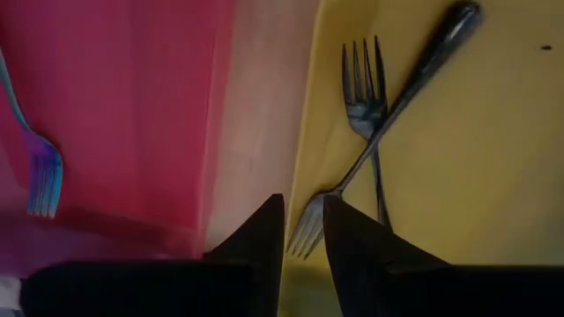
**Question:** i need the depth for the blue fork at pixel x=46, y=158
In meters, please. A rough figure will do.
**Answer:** 0.22 meters

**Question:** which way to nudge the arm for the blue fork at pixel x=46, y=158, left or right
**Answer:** left

